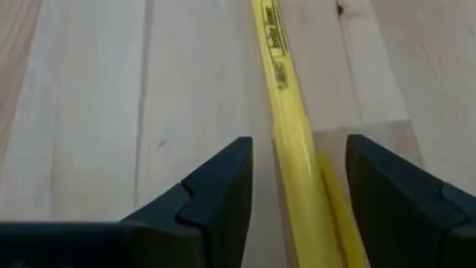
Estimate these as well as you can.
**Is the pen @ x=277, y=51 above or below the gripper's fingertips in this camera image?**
above

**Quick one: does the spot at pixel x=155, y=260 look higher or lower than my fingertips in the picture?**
lower

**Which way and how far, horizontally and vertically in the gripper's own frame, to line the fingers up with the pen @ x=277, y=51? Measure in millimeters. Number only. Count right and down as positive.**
[-7, -22]

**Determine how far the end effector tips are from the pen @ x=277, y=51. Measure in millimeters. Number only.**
41

